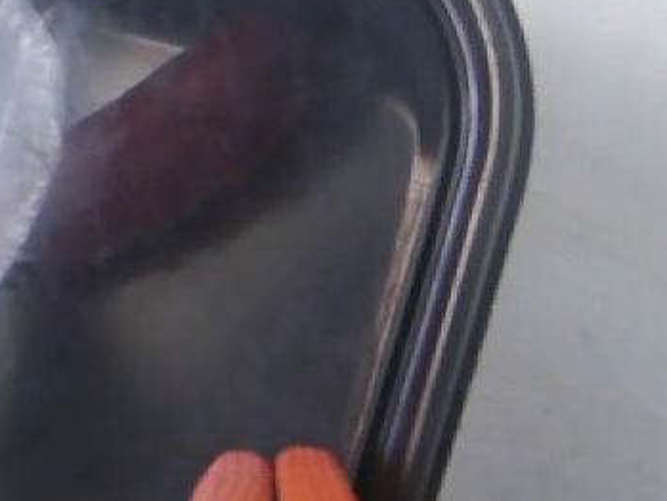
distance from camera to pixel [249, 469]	11cm
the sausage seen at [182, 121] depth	18cm
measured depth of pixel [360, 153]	17cm
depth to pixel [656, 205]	17cm
